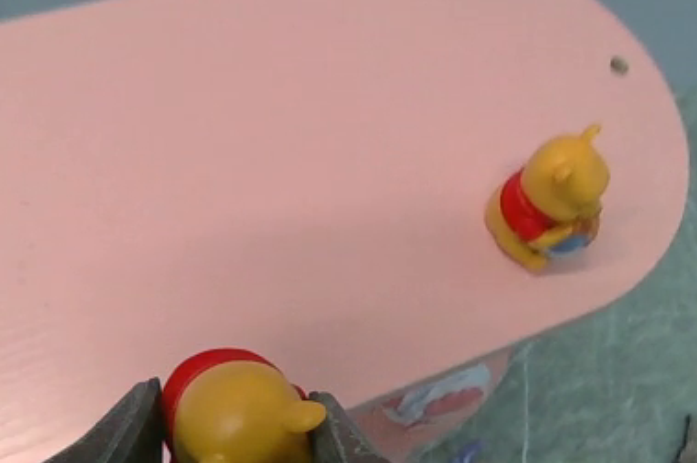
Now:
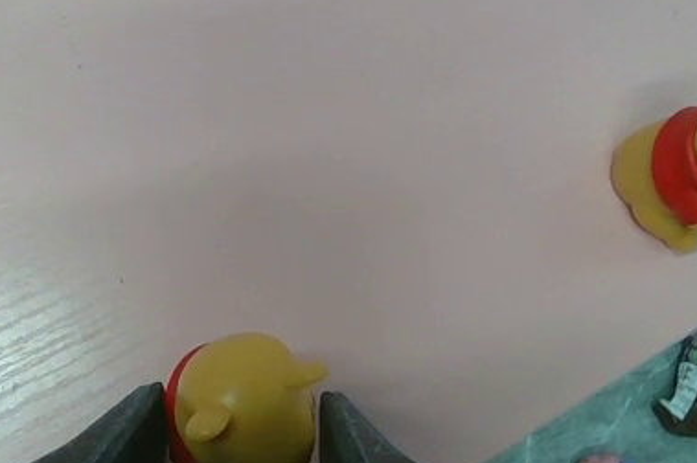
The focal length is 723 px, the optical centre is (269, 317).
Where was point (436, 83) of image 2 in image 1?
[360, 149]
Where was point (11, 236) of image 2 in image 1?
[60, 215]
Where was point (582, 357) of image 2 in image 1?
[453, 336]
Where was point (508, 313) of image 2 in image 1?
[399, 300]
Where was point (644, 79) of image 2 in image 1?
[516, 159]
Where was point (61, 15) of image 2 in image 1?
[112, 91]
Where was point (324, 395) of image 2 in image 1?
moved
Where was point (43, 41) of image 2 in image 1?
[98, 104]
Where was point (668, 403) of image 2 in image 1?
out of view
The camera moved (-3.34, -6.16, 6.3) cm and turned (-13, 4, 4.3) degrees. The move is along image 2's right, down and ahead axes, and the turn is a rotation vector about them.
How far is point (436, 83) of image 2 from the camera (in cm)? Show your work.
In image 1: (360, 149)
Lens distortion: small
Corrected for the turn = (360, 149) rotated by (13, -4, -4.3) degrees = (294, -40)
Parallax in x = 294 − 436 = -142 px
Pixels from centre = 294 − 269 = 25 px
Depth = (focal length × move right − pixels from centre × move ahead) ÷ parallax = (723 × (-3.34) − 25 × 6.3) ÷ (-142) = (-2414.82 − 157.5) ÷ (-142) = -2572.32 ÷ (-142) = 18.1 cm
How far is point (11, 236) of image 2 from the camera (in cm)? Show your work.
In image 1: (60, 215)
Lens distortion: small
Corrected for the turn = (60, 215) rotated by (13, -4, -4.3) degrees = (-25, 54)
Parallax in y = 54 − 236 = -182 px
Pixels from centre = 54 − 317 = -263 px
Depth = (focal length × move down − pixels from centre × move ahead) ÷ parallax = (723 × (-6.16) − (-263) × 6.3) ÷ (-182) = (-4453.68 − (-1656.9)) ÷ (-182) = -2796.78 ÷ (-182) = 15.4 cm
